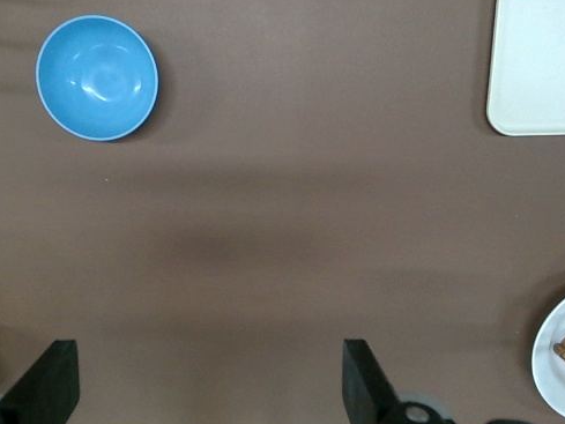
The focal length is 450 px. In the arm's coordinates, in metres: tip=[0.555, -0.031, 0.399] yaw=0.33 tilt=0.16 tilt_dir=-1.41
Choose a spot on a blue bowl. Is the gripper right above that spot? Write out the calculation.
Blue bowl: at (96, 69)
Going straight down, the gripper lands at: (241, 150)
Offset right in the picture ≈ -0.169 m
Offset up in the picture ≈ 0.101 m
Picture right, in the arm's axes = (cos(yaw), sin(yaw)) = (cos(0.33), sin(0.33)) = (0.946, 0.324)
Picture up, in the arm's axes = (-sin(yaw), cos(yaw)) = (-0.324, 0.946)
Move = offset right × picture right + offset up × picture up = -0.169 × (0.946, 0.324) + 0.101 × (-0.324, 0.946) = (-0.193, 0.041) m
Goal = tip + move = (0.555, -0.031) + (-0.193, 0.041) = (0.362, 0.010) m
Length of the move = √((-0.193)² + 0.041²) = 0.197 m
Lined up (within 0.02 m)? 0.197 ≥ 0.02, so no
